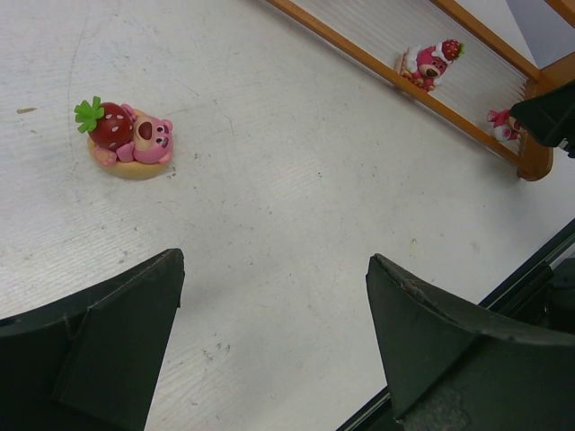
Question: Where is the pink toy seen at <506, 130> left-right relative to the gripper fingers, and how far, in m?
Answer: right: 0.274 m

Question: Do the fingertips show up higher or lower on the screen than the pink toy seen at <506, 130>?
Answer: lower

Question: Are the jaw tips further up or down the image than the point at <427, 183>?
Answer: down

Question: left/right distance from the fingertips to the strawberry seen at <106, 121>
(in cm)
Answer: left: 11.4 cm

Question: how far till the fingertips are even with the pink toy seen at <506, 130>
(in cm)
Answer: 28.2 cm

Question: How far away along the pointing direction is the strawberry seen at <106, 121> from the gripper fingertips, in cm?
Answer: 11.2 cm

